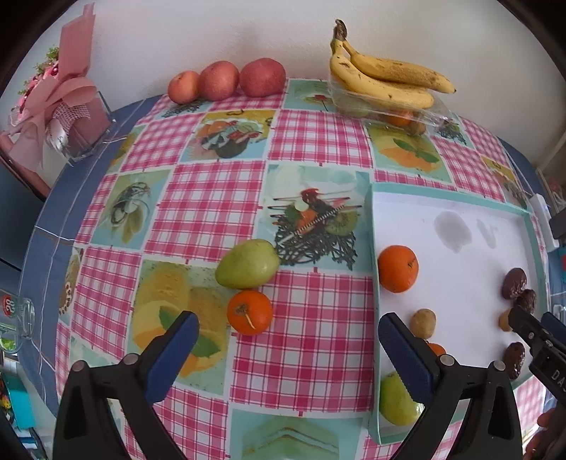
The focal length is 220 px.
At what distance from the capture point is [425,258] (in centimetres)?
18.4

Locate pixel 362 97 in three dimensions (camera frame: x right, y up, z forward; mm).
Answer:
(94, 188, 209)

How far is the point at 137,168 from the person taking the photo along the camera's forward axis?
0.251m

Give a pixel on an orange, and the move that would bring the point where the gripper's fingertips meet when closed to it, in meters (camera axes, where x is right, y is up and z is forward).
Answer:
[249,312], offset (-0.026, -0.011, 0.018)

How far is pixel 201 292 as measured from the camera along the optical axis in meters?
0.186

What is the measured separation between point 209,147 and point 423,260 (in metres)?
0.284

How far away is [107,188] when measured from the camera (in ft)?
0.806

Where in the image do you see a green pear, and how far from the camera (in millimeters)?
(247, 268), 161 millimeters

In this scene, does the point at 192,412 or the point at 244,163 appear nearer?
the point at 192,412

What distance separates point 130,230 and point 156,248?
0.056 m

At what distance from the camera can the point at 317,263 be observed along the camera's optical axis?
192 mm

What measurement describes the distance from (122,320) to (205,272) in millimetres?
116

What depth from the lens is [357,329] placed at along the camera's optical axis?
169 mm

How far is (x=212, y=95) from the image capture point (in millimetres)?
286

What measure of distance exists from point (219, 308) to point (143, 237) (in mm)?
127

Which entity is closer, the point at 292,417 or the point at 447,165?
the point at 292,417

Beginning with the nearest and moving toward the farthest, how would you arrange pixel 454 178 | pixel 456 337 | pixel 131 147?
pixel 456 337
pixel 454 178
pixel 131 147

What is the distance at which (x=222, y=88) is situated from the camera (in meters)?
0.278

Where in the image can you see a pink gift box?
(67, 117)

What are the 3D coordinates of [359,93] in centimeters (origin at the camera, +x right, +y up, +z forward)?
(9.0, 19.1, 20.5)
